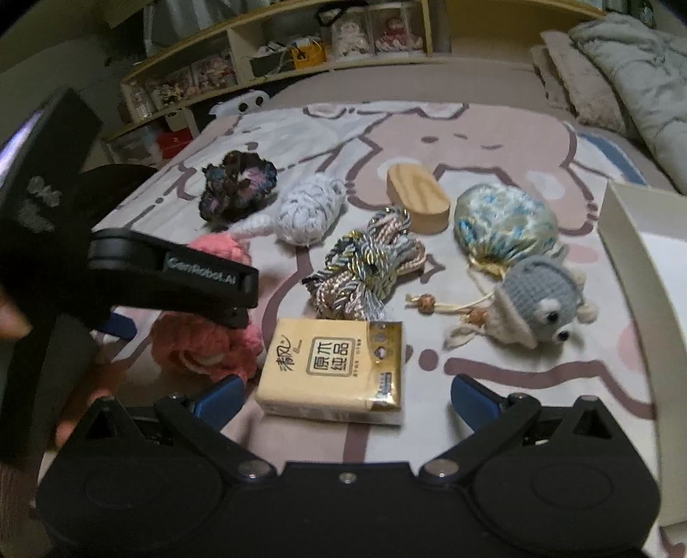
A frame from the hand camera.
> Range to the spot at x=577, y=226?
About 24.2 centimeters.
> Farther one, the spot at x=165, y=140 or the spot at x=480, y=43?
Looks like the spot at x=165, y=140.
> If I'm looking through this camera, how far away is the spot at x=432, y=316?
20.1 centimeters or so.
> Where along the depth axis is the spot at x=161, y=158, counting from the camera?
Estimated at 131.0 centimeters.
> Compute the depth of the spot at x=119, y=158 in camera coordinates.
The spot at x=119, y=158 sits about 132.1 centimeters away.
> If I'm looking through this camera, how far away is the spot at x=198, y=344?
Its depth is about 15.5 centimeters.
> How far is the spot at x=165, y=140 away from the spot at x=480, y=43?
146.4 centimeters
